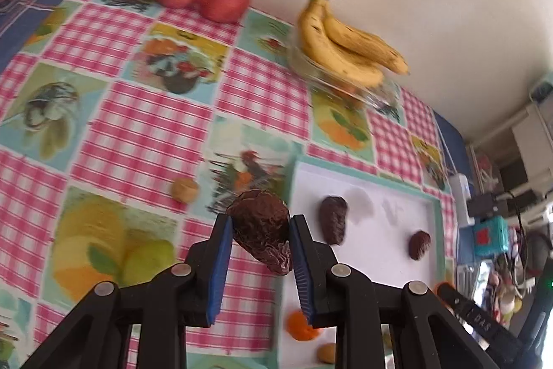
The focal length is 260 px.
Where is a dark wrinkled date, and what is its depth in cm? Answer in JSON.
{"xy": [262, 226], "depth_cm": 12.4}
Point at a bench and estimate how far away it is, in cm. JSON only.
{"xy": [118, 126], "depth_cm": 23.9}
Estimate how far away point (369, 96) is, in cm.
34.7
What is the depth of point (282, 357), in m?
0.199
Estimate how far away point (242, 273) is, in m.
0.229
